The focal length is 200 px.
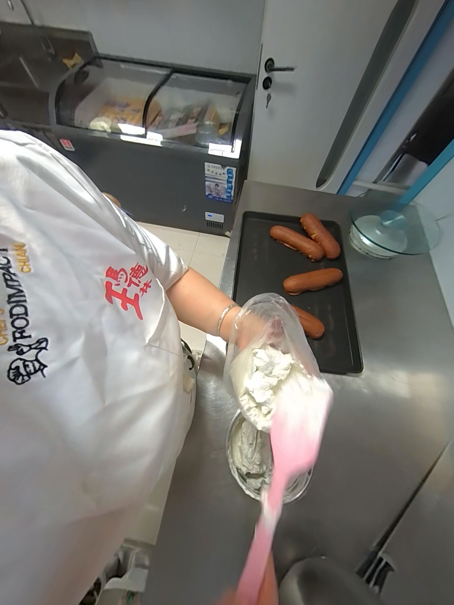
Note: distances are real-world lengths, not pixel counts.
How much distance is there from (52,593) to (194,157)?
1524mm

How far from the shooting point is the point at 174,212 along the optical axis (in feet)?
5.367

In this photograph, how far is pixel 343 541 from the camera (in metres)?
0.457

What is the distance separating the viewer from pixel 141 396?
211mm

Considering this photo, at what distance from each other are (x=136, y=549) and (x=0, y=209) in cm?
140.1

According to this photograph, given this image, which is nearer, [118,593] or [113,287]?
[113,287]

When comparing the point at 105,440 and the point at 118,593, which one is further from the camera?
the point at 118,593

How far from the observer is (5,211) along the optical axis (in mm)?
141

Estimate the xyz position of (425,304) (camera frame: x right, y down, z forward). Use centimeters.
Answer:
(70.7, 0.8, 72.4)

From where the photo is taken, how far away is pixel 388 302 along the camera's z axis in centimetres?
80.9

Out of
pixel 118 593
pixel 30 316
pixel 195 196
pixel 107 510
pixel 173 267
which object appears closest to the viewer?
pixel 30 316

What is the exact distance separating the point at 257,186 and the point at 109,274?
0.954m

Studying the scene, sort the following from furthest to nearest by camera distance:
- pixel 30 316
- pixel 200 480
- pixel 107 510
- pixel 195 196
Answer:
pixel 195 196 → pixel 200 480 → pixel 107 510 → pixel 30 316

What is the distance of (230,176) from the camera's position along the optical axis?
1254 millimetres

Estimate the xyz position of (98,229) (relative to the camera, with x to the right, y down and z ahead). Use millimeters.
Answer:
(-116, -66, 184)

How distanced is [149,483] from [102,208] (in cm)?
28.3

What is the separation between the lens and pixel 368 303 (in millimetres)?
864

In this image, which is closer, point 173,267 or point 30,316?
point 30,316

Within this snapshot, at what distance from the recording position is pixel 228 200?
1424mm

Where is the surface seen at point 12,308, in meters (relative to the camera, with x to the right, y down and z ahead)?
(-0.144, 0.004, 0.136)

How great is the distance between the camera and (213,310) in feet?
1.136

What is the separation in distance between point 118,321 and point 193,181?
1.432m

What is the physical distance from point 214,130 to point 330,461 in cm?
165.1
